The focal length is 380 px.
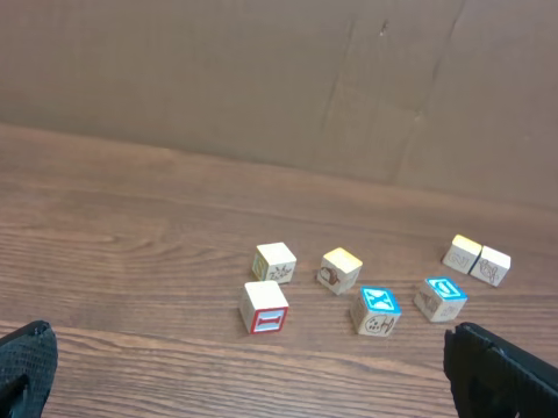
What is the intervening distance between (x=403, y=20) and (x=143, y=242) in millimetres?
466

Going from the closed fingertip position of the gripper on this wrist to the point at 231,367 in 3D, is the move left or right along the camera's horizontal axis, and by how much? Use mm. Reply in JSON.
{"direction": "left", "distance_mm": 27}

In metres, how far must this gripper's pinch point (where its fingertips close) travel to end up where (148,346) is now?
0.22

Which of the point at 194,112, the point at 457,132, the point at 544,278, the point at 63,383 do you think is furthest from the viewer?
the point at 457,132

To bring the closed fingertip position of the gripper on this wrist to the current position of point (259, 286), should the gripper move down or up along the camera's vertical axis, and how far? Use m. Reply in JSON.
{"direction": "down", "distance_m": 0.032}

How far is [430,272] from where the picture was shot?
1.496 ft

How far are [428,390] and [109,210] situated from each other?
0.36 meters

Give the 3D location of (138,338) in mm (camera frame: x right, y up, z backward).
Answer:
(-108, -100, -282)

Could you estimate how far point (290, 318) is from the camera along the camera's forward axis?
1.111ft

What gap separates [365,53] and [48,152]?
1.555ft

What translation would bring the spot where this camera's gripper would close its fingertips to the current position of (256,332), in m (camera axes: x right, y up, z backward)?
(-0.010, -0.069, -0.219)

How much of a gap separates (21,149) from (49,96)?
0.12m

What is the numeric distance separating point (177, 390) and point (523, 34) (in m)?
0.65

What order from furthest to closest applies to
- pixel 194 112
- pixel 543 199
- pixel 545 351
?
1. pixel 543 199
2. pixel 194 112
3. pixel 545 351

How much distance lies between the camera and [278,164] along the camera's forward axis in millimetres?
638

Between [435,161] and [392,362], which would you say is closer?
[392,362]

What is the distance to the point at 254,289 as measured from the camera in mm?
315

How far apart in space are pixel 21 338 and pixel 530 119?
2.460ft

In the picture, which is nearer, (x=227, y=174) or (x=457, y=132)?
(x=227, y=174)

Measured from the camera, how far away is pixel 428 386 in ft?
1.02

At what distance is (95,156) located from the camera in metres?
0.52

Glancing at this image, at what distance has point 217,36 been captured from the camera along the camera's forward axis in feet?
1.75

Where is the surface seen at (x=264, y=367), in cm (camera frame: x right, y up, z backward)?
(-1.1, -12.1, -28.8)

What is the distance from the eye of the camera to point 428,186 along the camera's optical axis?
0.68 meters

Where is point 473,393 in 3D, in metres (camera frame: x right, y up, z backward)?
(0.038, -0.036, -0.077)

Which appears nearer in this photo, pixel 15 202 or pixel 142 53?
pixel 15 202

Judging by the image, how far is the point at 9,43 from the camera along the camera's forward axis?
1.714ft
